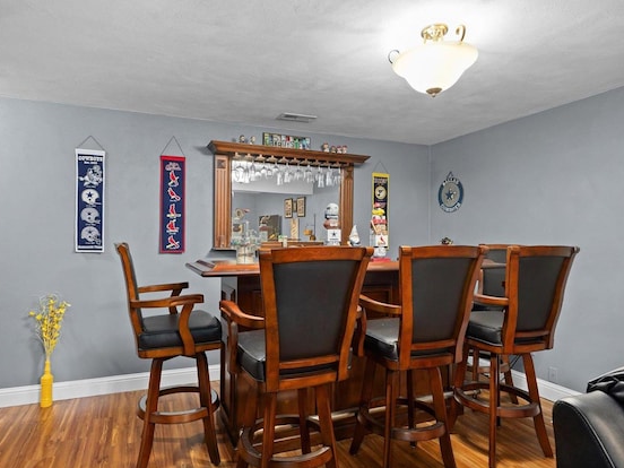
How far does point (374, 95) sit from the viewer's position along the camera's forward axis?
126 inches

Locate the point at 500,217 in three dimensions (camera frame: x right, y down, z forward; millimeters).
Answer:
(1806, -158, 4041)

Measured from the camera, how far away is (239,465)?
2043 mm

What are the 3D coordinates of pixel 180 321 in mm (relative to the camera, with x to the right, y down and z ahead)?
(-683, 454, 2129)

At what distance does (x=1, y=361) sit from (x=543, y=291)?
3.86 meters

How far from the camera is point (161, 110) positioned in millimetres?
3526

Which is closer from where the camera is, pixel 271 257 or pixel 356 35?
pixel 271 257

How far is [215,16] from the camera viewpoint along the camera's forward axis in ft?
6.65

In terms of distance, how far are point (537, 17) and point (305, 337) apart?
6.21 ft

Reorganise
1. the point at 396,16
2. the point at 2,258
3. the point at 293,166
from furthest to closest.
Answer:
the point at 293,166
the point at 2,258
the point at 396,16

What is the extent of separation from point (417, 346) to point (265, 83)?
2.04m

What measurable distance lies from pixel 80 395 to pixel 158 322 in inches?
65.6

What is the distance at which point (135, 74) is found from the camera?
9.02 feet

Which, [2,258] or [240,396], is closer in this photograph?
[240,396]

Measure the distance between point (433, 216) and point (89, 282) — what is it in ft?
11.9

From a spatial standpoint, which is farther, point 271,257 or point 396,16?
point 396,16

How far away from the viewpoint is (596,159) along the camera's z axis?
10.6 feet

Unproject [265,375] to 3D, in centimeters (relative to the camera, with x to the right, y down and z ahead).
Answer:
(-19, 58, 169)

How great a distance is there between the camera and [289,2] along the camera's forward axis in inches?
75.2

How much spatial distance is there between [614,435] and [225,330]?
2.04m

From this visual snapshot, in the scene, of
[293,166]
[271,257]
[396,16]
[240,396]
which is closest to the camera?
[271,257]

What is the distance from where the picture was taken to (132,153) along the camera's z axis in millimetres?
3573

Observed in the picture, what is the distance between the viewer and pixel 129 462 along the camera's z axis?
7.71ft
